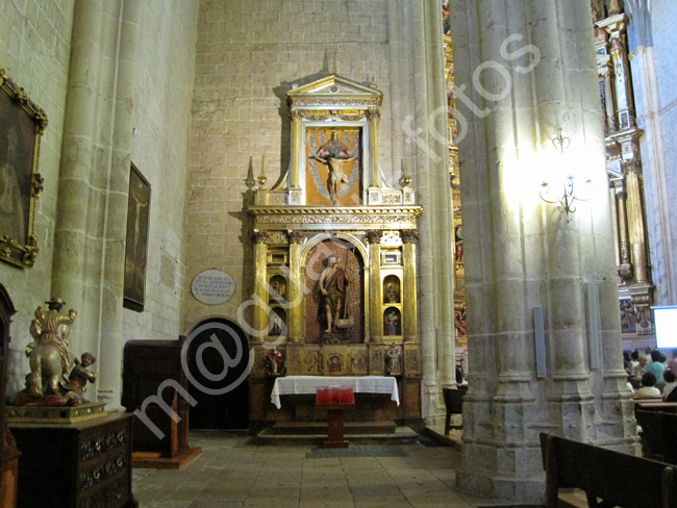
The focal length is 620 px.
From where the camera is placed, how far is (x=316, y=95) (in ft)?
39.6

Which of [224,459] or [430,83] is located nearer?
[224,459]

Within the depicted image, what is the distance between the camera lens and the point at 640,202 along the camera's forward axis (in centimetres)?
1589

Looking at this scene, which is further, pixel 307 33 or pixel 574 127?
pixel 307 33

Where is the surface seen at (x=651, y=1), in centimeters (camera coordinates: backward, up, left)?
(-1605, 651, -807)

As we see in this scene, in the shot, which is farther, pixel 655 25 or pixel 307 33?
pixel 655 25

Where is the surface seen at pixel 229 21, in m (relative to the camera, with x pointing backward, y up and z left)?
(-12.98, 4.86, 2.27)

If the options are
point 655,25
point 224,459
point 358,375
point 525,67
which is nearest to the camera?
point 525,67

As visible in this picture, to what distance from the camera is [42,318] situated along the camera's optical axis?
4.85 metres

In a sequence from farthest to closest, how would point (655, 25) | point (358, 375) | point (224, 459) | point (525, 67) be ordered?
point (655, 25) > point (358, 375) > point (224, 459) > point (525, 67)

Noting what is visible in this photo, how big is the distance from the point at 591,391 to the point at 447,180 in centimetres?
730

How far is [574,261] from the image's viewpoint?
5676 millimetres

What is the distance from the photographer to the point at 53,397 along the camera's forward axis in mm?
4543

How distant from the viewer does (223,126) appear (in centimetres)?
1251

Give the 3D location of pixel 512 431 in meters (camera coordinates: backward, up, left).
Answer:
(-5.42, -1.55, -1.52)

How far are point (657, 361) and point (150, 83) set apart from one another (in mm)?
8766

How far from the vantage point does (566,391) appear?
5453 millimetres

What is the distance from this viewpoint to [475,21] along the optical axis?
6.42 m

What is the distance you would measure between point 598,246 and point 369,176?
6511 mm

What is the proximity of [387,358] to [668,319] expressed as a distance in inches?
208

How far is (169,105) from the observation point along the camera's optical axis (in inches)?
420

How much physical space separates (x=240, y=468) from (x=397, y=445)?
2.94 meters

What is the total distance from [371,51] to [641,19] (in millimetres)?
8226
